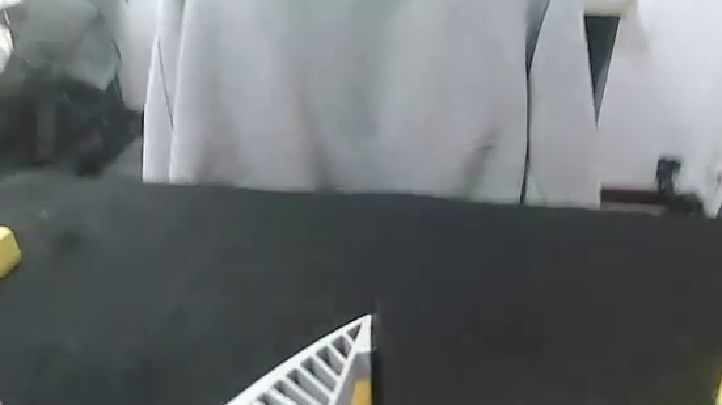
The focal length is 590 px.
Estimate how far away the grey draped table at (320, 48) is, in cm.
67.4
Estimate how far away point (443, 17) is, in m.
0.634
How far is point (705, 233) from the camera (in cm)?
56.5
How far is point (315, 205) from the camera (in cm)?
60.1
